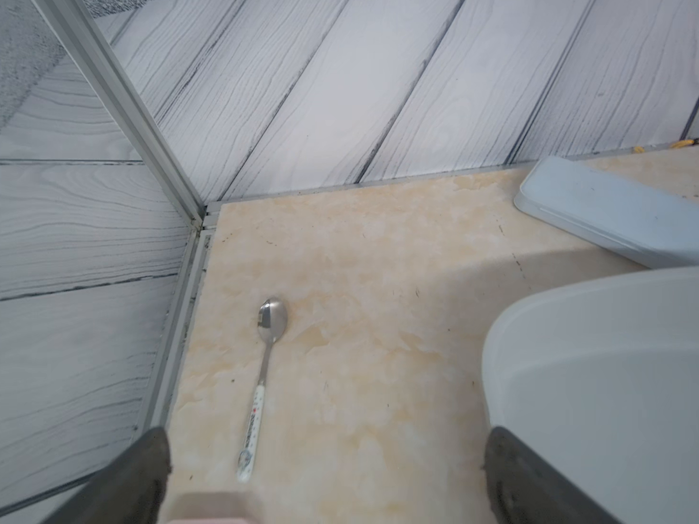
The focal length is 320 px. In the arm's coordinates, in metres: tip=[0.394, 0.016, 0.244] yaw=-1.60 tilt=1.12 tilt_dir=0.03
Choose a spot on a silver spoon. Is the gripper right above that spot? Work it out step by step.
Silver spoon: pixel (268, 348)
Spot straight below the gripper: (355, 487)
Offset right in the image: about -0.087 m
Offset up in the image: about 0.121 m
Image right, in the arm's axes = (cos(yaw), sin(yaw)) = (cos(-1.60), sin(-1.60)) = (-0.029, -1.000)
Image up, in the arm's axes = (-sin(yaw), cos(yaw)) = (1.000, -0.029)
Move = offset right * image right + offset up * image up = -0.087 * (-0.029, -1.000) + 0.121 * (1.000, -0.029) = (0.124, 0.083) m
Target = tip + move = (0.394, 0.016) + (0.124, 0.083) = (0.518, 0.099) m
Length of the move = sqrt(0.124^2 + 0.083^2) = 0.149 m
Lined up (within 0.02 m)? 0.149 >= 0.02, so no
